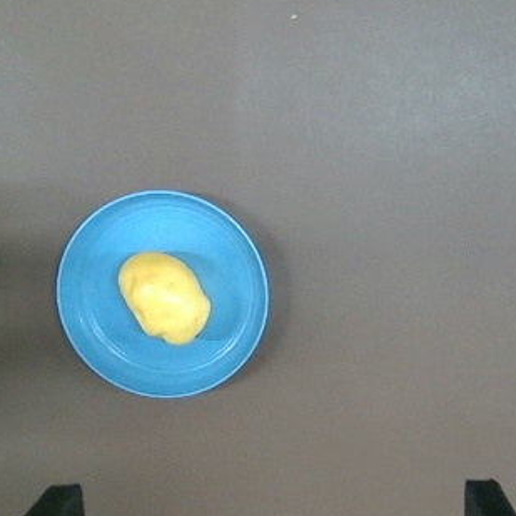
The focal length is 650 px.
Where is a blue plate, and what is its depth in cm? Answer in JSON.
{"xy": [174, 222], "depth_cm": 60.8}
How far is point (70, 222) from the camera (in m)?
0.61
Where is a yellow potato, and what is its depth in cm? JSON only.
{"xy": [167, 301], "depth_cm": 57.2}
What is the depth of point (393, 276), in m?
0.62
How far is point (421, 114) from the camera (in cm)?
59.6
